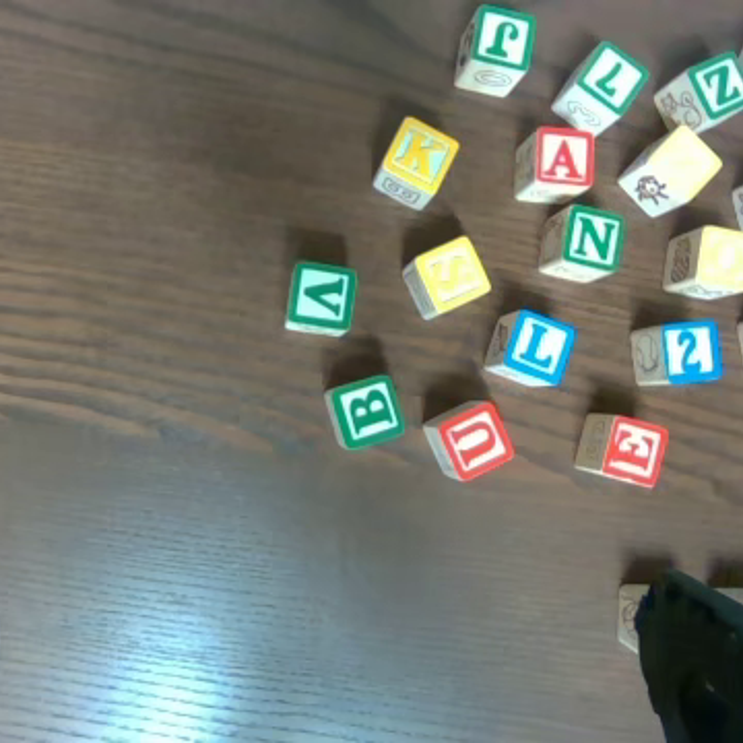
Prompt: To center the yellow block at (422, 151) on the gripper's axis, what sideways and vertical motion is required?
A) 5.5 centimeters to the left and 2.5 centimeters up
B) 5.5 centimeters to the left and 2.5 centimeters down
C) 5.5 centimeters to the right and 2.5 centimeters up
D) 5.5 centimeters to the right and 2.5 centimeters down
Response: C

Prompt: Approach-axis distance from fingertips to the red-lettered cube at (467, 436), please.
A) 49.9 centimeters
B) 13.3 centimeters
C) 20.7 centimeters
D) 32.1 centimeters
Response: C

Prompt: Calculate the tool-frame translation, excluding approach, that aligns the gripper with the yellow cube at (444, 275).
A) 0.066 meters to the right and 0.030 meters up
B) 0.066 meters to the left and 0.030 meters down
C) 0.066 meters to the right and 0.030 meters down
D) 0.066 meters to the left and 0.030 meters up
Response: C

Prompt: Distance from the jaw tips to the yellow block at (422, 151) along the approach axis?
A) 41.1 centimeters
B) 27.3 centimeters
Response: B

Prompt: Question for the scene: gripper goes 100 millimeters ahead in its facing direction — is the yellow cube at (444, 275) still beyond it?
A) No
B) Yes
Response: B

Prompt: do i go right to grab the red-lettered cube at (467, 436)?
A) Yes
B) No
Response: A

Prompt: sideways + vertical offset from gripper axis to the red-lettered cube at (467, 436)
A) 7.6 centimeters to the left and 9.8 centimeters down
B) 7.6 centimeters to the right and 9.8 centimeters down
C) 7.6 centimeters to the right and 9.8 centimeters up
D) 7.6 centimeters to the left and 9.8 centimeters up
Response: B

